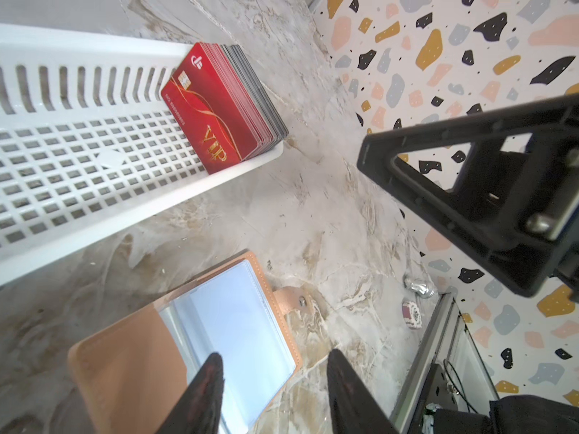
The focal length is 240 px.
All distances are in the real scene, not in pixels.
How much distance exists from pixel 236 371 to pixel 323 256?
0.156 meters

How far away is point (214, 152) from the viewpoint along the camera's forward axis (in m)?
0.200

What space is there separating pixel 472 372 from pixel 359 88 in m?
0.584

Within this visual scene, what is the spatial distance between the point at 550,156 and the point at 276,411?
0.687 ft

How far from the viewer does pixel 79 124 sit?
155 mm

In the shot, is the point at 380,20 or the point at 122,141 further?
the point at 380,20

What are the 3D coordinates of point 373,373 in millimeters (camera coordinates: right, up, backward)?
(94, -166, -277)

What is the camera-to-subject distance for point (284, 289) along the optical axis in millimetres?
228

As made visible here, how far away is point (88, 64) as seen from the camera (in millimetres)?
144

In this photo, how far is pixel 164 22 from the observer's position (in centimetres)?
23.9

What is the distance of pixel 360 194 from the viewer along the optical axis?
0.410 meters

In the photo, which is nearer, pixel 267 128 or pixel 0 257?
pixel 0 257

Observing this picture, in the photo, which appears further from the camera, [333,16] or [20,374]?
[333,16]

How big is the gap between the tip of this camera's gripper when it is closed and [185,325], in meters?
0.085

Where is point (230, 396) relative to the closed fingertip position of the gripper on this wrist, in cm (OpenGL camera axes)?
(-3.4, -5.8, -6.2)

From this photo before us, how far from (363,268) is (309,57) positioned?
0.363 m

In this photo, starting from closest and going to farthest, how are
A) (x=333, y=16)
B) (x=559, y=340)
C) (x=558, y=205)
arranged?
(x=558, y=205) < (x=559, y=340) < (x=333, y=16)

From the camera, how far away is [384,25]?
52.8 centimetres

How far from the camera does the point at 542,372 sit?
1.564ft

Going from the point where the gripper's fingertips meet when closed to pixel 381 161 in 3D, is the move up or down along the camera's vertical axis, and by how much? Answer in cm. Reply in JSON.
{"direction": "up", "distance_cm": 7.7}

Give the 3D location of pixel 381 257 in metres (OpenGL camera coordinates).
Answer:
(0.142, -0.060, -0.387)

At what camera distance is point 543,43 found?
41.5 cm

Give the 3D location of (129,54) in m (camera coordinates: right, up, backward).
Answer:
(-0.106, 0.100, -0.158)

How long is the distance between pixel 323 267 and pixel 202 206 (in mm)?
151

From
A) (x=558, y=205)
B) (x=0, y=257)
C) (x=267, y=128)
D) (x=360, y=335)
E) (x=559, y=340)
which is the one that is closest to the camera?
(x=558, y=205)

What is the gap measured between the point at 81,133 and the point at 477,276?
25.32 inches

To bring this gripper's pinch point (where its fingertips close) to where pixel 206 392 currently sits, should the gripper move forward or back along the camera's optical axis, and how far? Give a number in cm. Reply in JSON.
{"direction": "back", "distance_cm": 2.4}
